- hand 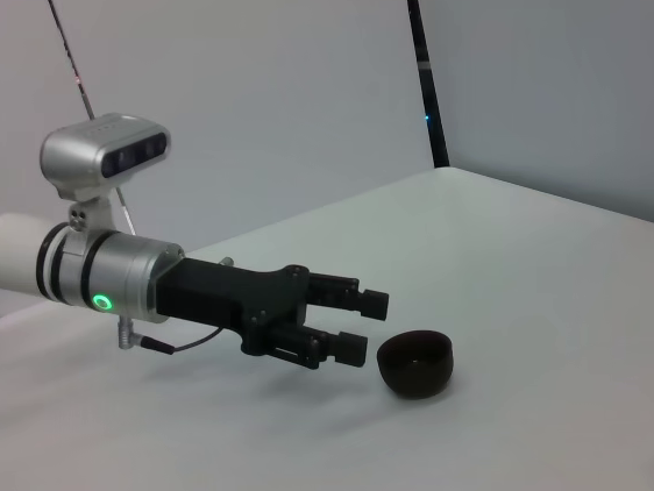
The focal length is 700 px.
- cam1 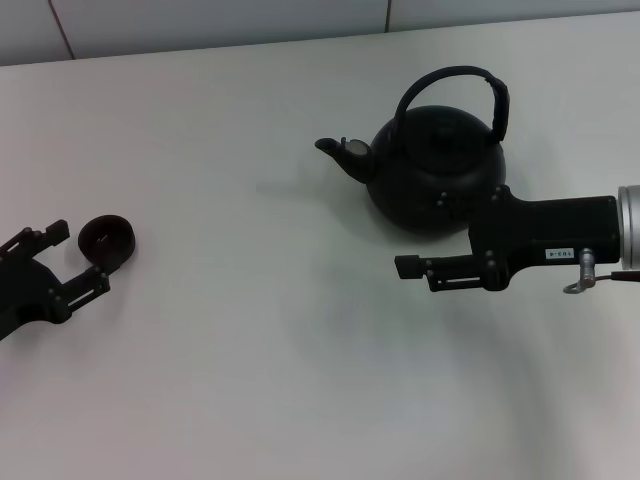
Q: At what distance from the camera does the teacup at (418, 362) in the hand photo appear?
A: 19.5 inches.
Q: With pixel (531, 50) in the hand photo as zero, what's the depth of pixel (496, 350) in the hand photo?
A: -9.2 inches.
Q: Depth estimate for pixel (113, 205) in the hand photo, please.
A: 32.4 inches.
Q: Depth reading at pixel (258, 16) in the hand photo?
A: 32.4 inches.
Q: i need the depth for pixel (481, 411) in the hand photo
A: 17.6 inches.
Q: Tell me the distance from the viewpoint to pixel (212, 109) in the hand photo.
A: 32.8 inches.
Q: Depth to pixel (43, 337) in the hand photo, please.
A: 28.5 inches.
